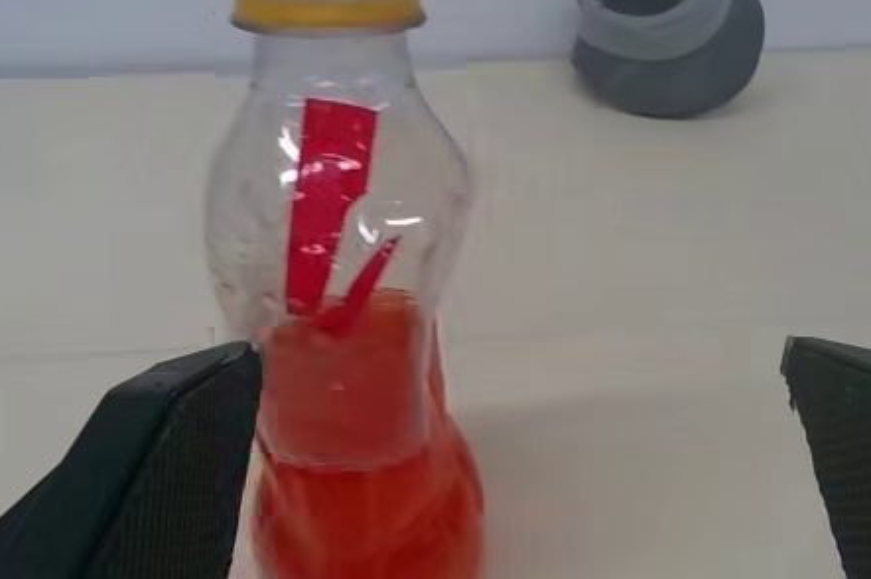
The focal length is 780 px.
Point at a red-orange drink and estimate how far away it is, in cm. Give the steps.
Pixel: (369, 532)
Edges: (257, 508), (465, 447)
Span in the image = sqrt((465 - 257)**2 + (508 - 447)**2) = 217 px
Real span ~ 4.9 cm
Distance from the camera = focal length * real span / span in the image = 780 * 4.9 / 217 = 17.6 cm
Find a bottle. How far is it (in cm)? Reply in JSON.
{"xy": [337, 205], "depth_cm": 13.5}
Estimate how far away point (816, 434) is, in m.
0.095
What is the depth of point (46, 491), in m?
0.064
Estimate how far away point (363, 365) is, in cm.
14.6
